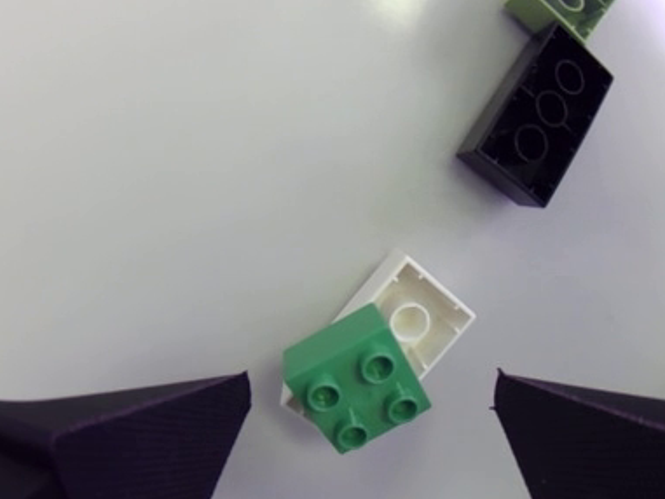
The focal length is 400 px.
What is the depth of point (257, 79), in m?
0.121
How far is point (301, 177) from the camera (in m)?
0.131
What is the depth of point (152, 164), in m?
0.122
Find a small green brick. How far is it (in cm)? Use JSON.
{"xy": [349, 377], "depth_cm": 10.2}
